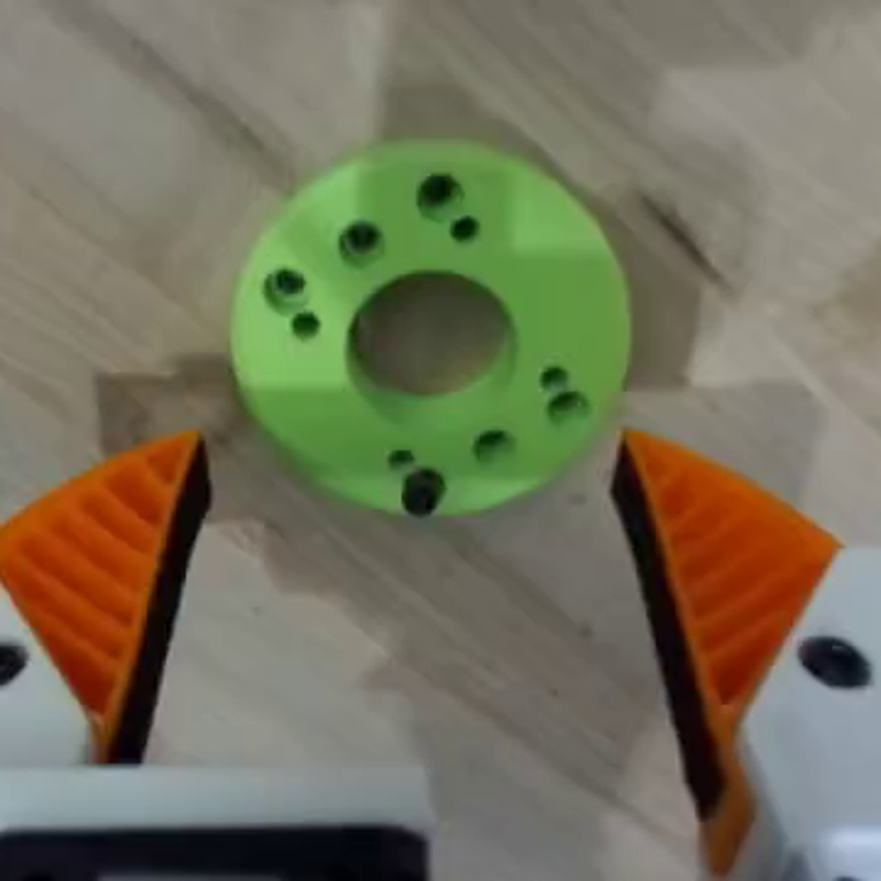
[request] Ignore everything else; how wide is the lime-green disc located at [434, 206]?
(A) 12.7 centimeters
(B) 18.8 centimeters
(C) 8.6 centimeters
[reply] (C) 8.6 centimeters
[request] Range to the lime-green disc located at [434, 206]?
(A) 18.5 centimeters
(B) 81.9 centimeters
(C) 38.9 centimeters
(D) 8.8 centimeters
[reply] (A) 18.5 centimeters
